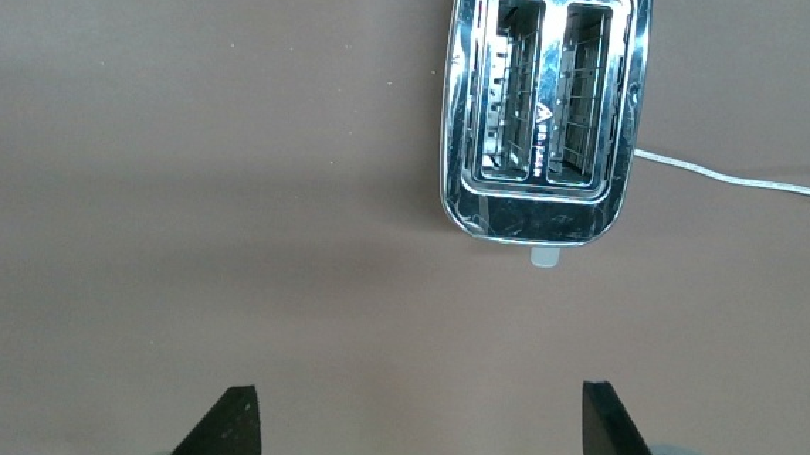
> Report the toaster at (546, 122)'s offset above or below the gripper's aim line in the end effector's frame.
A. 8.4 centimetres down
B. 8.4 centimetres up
B
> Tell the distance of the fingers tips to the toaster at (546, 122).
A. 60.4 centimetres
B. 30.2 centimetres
B
